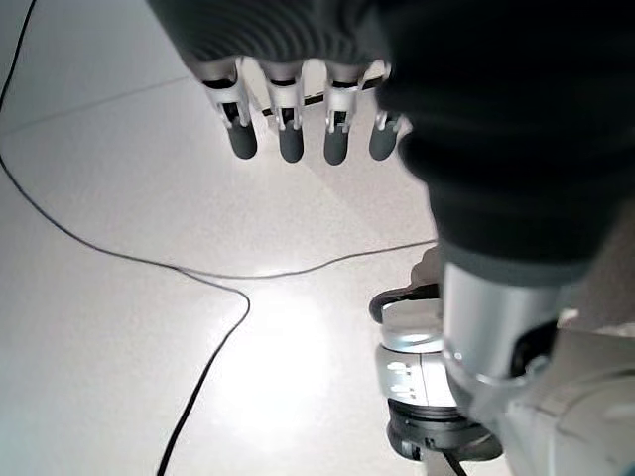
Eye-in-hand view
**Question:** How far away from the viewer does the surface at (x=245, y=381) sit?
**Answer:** Approx. 24.9 inches.

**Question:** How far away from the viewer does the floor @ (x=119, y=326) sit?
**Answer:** Approx. 27.4 inches.

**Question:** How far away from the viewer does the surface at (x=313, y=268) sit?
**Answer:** Approx. 25.9 inches.

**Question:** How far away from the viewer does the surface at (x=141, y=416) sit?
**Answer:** Approx. 25.7 inches.

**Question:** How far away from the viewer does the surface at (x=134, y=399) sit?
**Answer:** Approx. 26.1 inches.

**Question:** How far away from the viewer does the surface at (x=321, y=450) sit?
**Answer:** Approx. 23.3 inches.

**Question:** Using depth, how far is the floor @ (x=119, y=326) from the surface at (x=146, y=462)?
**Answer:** Approx. 11.4 inches.

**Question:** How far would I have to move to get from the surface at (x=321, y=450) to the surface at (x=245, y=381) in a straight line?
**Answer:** Approx. 7.9 inches.

